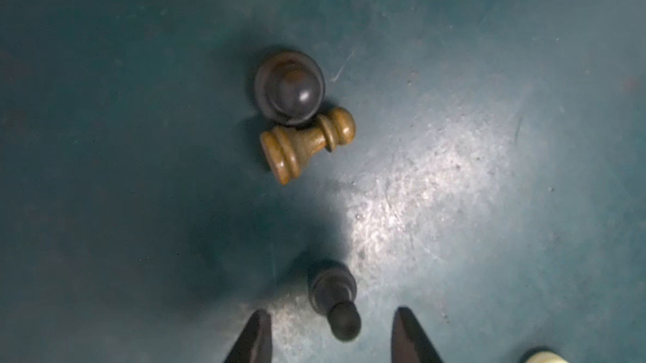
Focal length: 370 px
| axial distance tip to the black pawn near (333, 284) (meters) | 0.018 |
| the brown pawn near (289, 146) distance along gripper axis (meters) | 0.025 |
| the brown pawn near (289, 146) L-R distance from jaws (meters) | left by 0.011 |
| Cam view up-or-down from the gripper axis for the brown pawn near (289, 146) | up |
